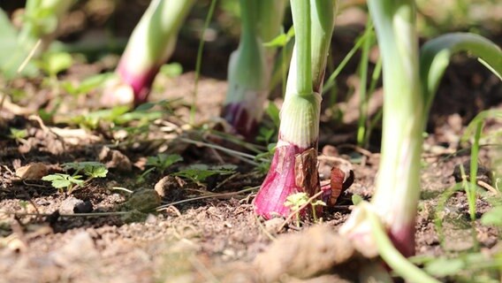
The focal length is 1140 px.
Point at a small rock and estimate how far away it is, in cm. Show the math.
Location: (75, 250)
Edges: (52, 260), (94, 243)
Size in the image = sqrt((94 - 52)^2 + (260 - 243)^2) = 45 px
Physical size: about 1.6 cm
Depth = focal length * physical size / size in the image = 1140 * 1.6 / 45 = 40.5 cm
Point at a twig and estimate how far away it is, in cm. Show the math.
Location: (206, 197)
Edges: (155, 209), (258, 187)
Size in the image = sqrt((258 - 155)^2 + (209 - 187)^2) = 105 px
Physical size: about 4.4 cm
Depth = focal length * physical size / size in the image = 1140 * 4.4 / 105 = 47.8 cm
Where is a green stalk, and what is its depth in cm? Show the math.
Location: (363, 85)
Edges: (360, 145), (368, 18)
Size in the image = sqrt((368 - 360)^2 + (145 - 18)^2) = 127 px
Physical size: about 6.4 cm
Depth = focal length * physical size / size in the image = 1140 * 6.4 / 127 = 57.4 cm
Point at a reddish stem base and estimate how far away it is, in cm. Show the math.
Location: (278, 183)
Edges: (266, 218), (292, 145)
Size in the image = sqrt((292 - 266)^2 + (218 - 145)^2) = 77 px
Physical size: about 3.1 cm
Depth = focal length * physical size / size in the image = 1140 * 3.1 / 77 = 45.9 cm
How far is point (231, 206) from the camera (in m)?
0.47
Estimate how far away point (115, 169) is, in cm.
52.2
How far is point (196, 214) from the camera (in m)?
0.46
